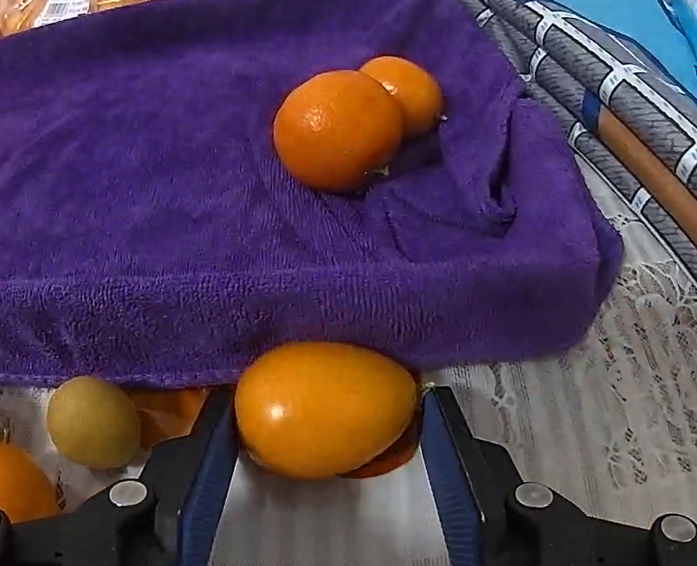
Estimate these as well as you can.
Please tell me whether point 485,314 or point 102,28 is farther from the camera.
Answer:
point 102,28
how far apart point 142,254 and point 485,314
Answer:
approximately 11.1 cm
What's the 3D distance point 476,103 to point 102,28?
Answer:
approximately 21.2 cm
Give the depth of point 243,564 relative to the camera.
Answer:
approximately 10.4 cm
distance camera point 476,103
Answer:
approximately 17.9 cm
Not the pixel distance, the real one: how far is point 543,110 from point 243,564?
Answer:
approximately 16.0 cm
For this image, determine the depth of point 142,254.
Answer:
approximately 15.7 cm
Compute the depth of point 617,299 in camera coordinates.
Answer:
approximately 14.9 cm
